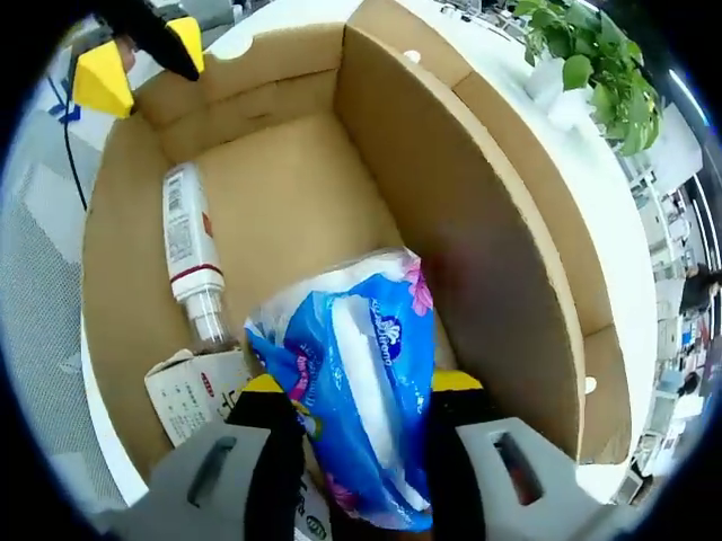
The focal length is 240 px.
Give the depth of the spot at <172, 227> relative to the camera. approx. 10.2 centimetres
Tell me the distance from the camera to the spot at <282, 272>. approx. 13.5 centimetres
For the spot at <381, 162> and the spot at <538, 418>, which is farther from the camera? the spot at <381, 162>
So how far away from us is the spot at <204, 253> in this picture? approx. 10.8 centimetres
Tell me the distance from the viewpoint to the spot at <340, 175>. approx. 15.9 centimetres
